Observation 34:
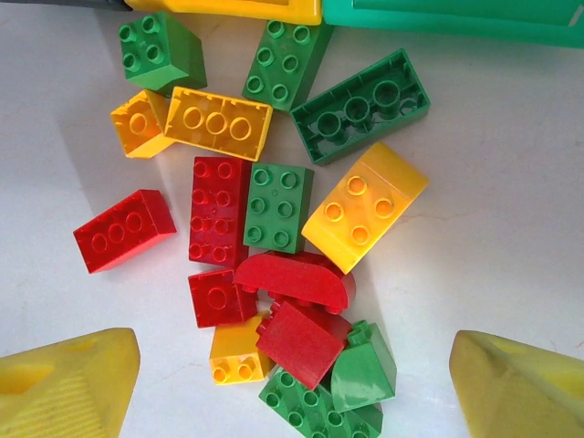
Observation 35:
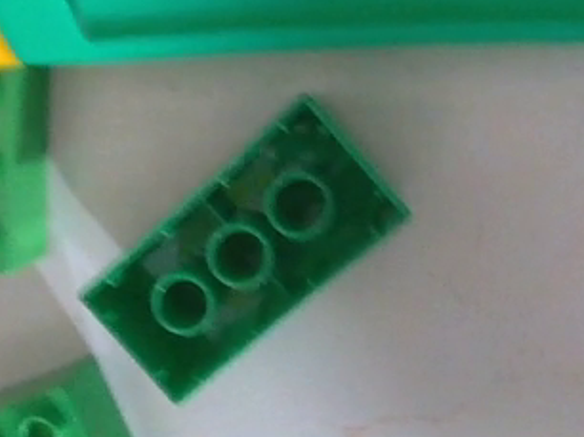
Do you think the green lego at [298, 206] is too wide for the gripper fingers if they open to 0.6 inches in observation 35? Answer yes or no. yes
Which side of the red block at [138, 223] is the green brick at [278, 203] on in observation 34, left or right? right
